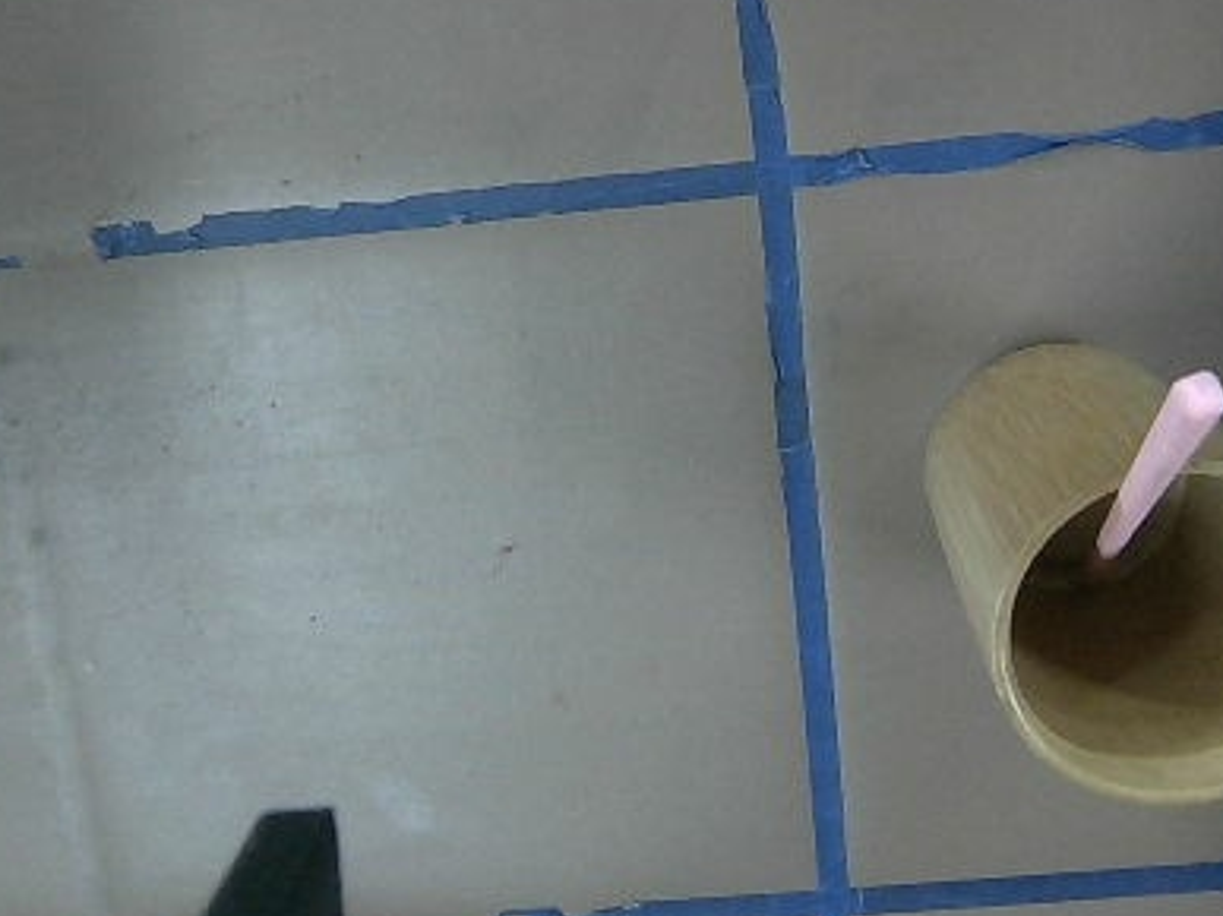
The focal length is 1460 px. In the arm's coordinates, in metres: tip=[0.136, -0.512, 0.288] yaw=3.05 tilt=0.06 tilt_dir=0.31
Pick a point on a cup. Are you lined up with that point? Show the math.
Cup: pixel (1174, 683)
Where the gripper would land: (766, 386)
Offset right in the picture: about 0.103 m
Offset up in the picture: about -0.064 m
Picture right, in the arm's axes = (cos(yaw), sin(yaw)) = (cos(3.05), sin(3.05)) = (-0.996, 0.091)
Picture up, in the arm's axes = (-sin(yaw), cos(yaw)) = (-0.091, -0.996)
Move = offset right * picture right + offset up * picture up = 0.103 * (-0.996, 0.091) + (-0.064) * (-0.091, -0.996) = (-0.097, 0.073) m
New position = tip + move = (0.136, -0.512) + (-0.097, 0.073) = (0.039, -0.439) m
Distance to move = sqrt((-0.097)^2 + 0.073^2) = 0.121 m
Lined up (within 0.02 m)? 0.121 >= 0.02, so no
